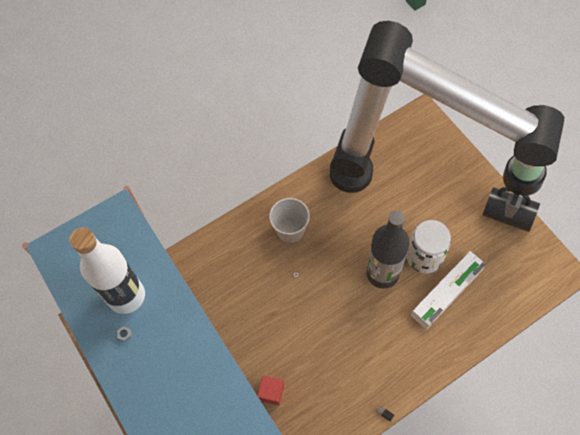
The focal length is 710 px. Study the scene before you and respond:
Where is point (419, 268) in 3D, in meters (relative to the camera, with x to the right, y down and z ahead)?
(0.289, 0.115, 1.575)

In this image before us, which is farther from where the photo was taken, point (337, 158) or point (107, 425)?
point (107, 425)

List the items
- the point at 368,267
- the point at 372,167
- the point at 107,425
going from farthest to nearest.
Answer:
the point at 107,425 > the point at 372,167 > the point at 368,267

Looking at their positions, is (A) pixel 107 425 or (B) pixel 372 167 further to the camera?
(A) pixel 107 425

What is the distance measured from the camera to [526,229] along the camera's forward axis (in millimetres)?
1581

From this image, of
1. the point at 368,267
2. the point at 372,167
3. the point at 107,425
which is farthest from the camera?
the point at 107,425

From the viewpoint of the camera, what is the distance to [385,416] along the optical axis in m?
1.456

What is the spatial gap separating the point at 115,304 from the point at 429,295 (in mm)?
740

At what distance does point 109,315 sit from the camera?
1.102 metres

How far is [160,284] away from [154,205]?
1.645 m

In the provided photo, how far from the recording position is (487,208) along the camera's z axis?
1.593 m

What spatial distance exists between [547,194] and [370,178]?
1.299 metres

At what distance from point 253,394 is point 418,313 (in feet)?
1.907

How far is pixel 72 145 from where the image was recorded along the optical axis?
9.357 feet

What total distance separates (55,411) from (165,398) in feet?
5.087

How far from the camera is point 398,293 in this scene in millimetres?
1579

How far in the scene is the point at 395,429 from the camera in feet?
7.709

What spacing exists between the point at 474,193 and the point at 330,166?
350 millimetres

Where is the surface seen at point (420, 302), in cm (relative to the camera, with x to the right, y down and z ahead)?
(28.5, 18.5, 152.9)

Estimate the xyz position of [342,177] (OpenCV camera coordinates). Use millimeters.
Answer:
(124, -95, 1666)

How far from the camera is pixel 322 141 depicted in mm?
2822

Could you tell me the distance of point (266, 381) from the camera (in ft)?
4.797
